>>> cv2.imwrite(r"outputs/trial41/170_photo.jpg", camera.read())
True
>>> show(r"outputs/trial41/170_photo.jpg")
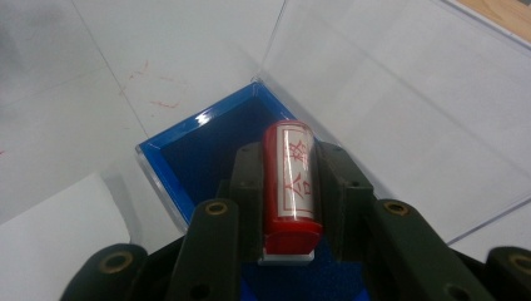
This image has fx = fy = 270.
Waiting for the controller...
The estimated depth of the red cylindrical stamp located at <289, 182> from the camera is 9cm.
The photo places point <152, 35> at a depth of 22cm.
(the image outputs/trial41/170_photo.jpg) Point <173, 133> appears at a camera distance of 15cm.
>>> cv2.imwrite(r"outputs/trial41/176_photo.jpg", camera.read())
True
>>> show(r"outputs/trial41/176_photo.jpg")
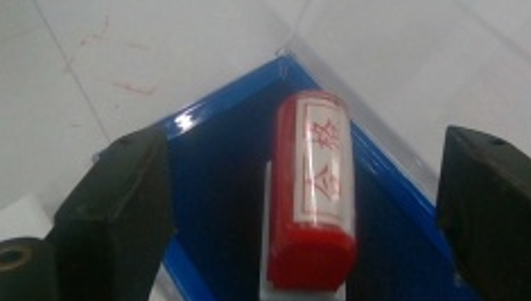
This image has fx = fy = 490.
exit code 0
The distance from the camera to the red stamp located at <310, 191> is 11cm.
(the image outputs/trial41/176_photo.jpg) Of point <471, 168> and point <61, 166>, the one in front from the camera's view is point <471, 168>.
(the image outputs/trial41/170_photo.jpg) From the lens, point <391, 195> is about 16cm away.
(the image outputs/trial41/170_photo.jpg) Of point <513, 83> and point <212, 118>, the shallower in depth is point <212, 118>.
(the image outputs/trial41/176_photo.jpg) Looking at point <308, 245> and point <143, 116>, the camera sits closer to point <308, 245>.
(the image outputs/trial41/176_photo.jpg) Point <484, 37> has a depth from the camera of 22cm.
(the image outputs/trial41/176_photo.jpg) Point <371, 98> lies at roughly 20cm from the camera.
